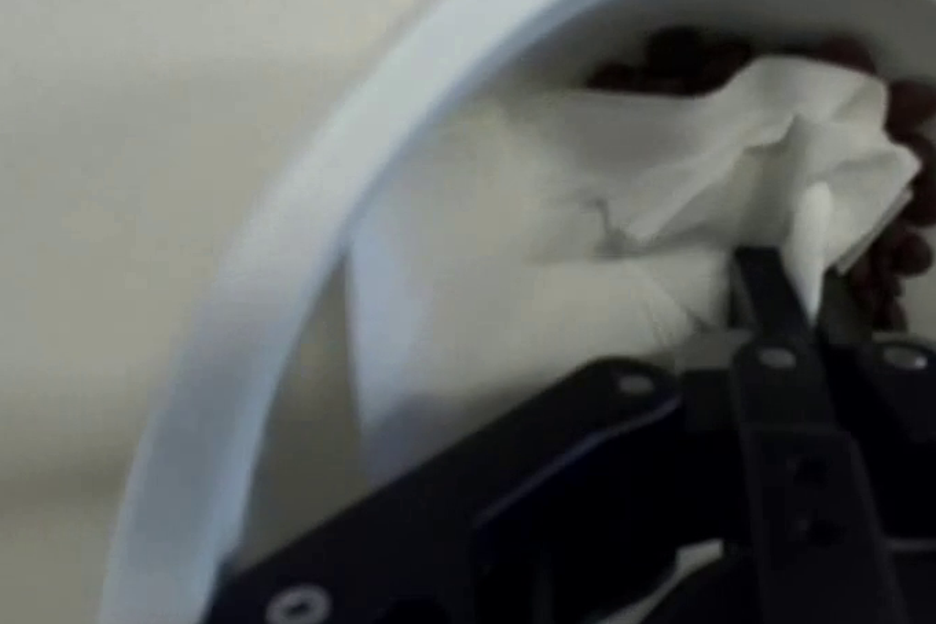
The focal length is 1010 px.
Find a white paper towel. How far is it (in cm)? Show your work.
Position in the image: (560, 223)
Edges: (556, 91), (658, 352)
Span in pixels = sqrt((658 - 556)^2 + (352 - 91)^2) = 280 px
Actual span ≈ 4.6 cm
Depth = focal length * actual span / span in pixels = 1010 * 4.6 / 280 = 16.6 cm
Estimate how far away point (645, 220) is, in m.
0.159
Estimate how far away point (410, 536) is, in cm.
9.4
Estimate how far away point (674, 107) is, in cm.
15.3
